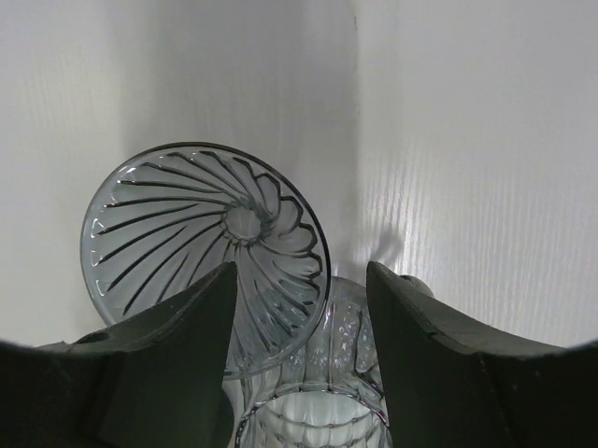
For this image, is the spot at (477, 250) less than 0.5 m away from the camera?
yes
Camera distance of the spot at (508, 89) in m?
0.205 m
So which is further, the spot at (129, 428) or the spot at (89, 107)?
the spot at (89, 107)
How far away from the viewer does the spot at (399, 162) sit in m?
0.219 m
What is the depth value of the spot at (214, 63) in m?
0.211 m
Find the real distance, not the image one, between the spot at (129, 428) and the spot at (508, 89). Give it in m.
0.233 m
